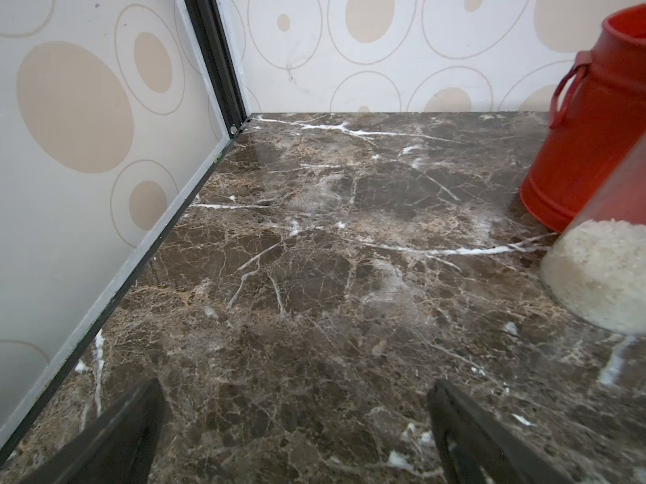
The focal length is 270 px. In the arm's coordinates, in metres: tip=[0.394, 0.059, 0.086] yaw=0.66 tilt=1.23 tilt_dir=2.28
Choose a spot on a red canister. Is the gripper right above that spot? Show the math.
Red canister: pixel (596, 125)
Where the gripper would land: (313, 439)
Gap right in the image ~ 0.189 m
Gap up in the image ~ 0.132 m
Image right, in the arm's axes = (cos(yaw), sin(yaw)) = (cos(0.66), sin(0.66)) = (0.790, 0.613)
Image up, in the arm's axes = (-sin(yaw), cos(yaw)) = (-0.613, 0.790)
Move = gap right * image right + gap up * image up = 0.189 * (0.790, 0.613) + 0.132 * (-0.613, 0.790) = (0.068, 0.220) m
Target = tip + move = (0.394, 0.059) + (0.068, 0.220) = (0.462, 0.279) m
Length of the move = sqrt(0.068**2 + 0.220**2) = 0.230 m
Lined up (within 0.02 m)? 0.230 >= 0.02, so no
